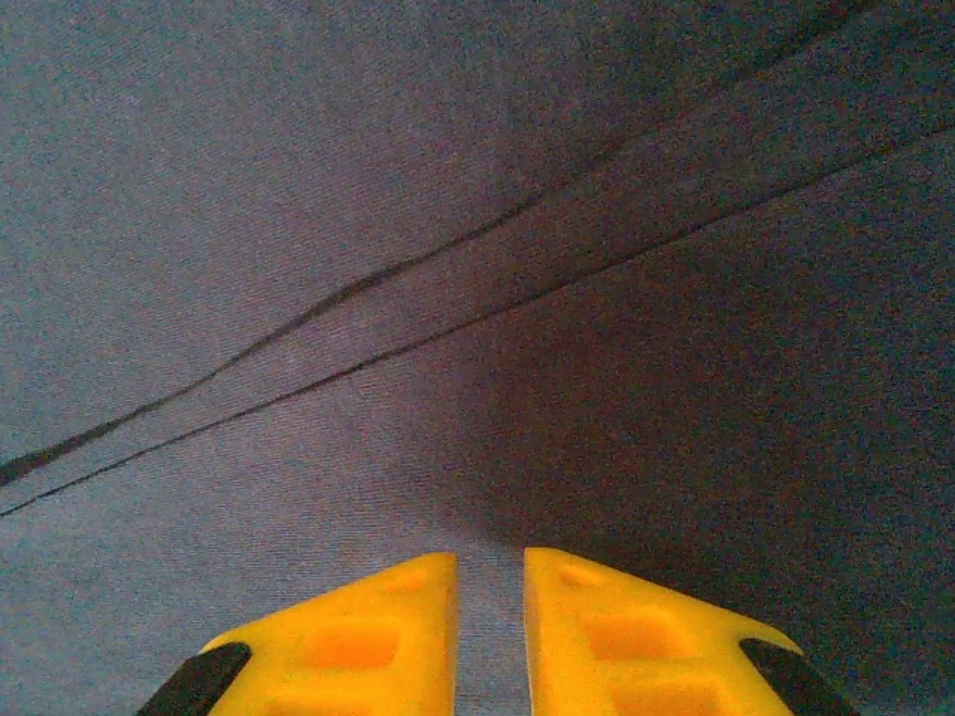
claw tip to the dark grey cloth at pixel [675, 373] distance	43 mm
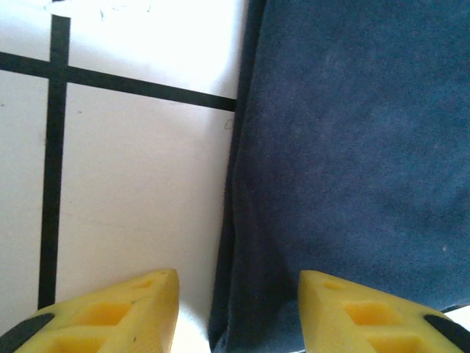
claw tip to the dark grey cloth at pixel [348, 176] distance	57 mm
